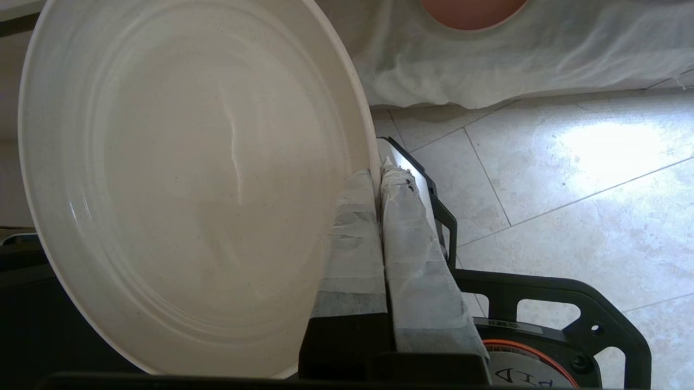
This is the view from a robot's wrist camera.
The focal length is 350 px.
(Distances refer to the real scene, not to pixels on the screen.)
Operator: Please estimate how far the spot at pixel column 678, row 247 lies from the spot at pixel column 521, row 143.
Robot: 477 mm
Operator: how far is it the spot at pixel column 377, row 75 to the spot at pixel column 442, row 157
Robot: 488 mm
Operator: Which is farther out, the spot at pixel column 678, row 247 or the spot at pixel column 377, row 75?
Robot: the spot at pixel column 678, row 247
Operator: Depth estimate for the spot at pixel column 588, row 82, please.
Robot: 671 mm
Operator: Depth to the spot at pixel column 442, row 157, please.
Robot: 1086 mm
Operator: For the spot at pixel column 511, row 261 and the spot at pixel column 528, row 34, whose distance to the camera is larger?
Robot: the spot at pixel column 511, row 261
